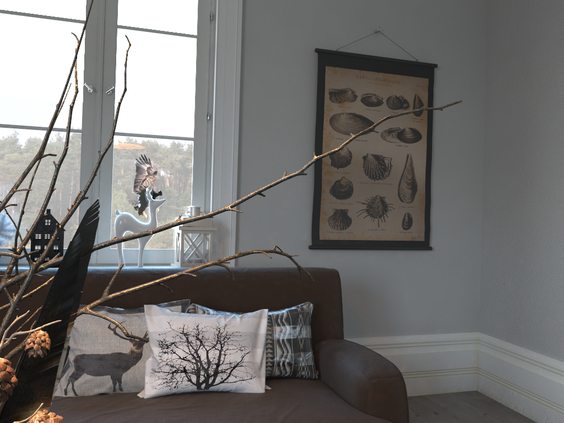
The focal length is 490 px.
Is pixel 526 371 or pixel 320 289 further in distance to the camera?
pixel 526 371

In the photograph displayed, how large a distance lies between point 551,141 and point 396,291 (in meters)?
1.18

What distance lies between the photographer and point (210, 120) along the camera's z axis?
2687 mm

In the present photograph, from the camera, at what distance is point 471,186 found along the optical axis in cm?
310

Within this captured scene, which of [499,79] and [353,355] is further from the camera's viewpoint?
[499,79]

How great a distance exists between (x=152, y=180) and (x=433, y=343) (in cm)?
192

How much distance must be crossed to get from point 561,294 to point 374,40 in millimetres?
1739

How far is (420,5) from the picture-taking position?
2997 millimetres

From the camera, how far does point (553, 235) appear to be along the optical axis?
258 cm

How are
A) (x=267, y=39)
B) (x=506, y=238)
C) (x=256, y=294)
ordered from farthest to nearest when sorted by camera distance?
(x=506, y=238) > (x=267, y=39) > (x=256, y=294)

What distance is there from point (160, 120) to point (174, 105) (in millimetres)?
114

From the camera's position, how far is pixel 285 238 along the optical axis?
108 inches

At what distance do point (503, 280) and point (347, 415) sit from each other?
5.82 feet

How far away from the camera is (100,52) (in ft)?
8.19

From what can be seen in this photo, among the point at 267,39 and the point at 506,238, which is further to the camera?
the point at 506,238

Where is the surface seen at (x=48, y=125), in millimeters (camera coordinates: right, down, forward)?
(-1169, -415, 2441)

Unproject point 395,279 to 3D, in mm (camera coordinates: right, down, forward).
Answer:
(681, 428, 2939)

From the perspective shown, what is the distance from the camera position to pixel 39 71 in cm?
243

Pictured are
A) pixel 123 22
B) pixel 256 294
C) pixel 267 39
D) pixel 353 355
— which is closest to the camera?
pixel 353 355

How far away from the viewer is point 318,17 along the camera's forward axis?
2.81 metres

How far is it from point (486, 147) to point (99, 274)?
242 cm

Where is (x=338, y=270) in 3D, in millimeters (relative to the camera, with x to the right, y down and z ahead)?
(328, 359, 2836)

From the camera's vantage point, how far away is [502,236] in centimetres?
294
